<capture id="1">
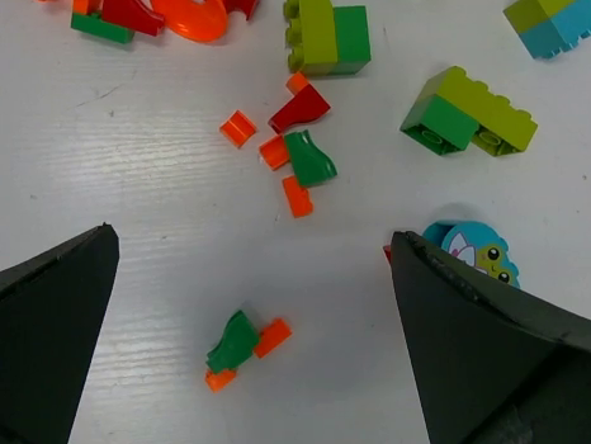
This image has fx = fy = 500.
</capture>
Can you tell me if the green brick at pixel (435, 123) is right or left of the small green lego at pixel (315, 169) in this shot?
right

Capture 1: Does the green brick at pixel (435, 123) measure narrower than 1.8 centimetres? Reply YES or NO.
NO

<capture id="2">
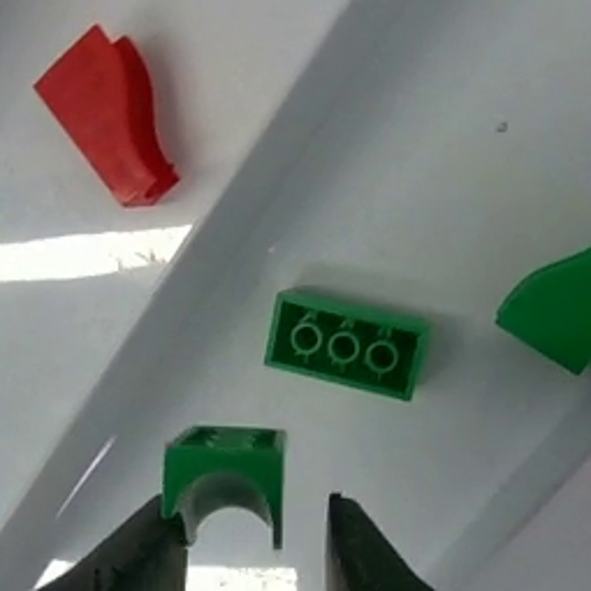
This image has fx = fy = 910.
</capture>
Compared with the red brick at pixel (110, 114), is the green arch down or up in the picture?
down

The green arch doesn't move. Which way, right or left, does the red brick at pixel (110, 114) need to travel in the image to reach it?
right

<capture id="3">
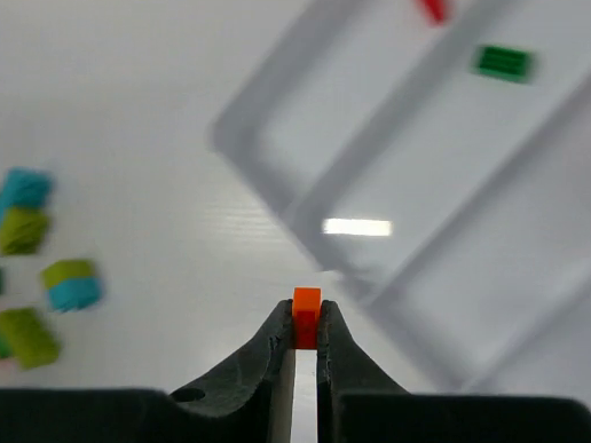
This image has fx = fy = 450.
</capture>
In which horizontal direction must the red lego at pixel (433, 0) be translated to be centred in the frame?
left

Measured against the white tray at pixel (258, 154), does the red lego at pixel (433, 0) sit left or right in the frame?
right

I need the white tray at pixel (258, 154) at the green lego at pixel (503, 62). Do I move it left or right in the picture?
right

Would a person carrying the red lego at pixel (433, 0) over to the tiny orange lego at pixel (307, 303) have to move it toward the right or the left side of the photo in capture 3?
left

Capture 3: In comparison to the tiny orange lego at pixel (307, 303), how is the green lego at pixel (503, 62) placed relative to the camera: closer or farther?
farther

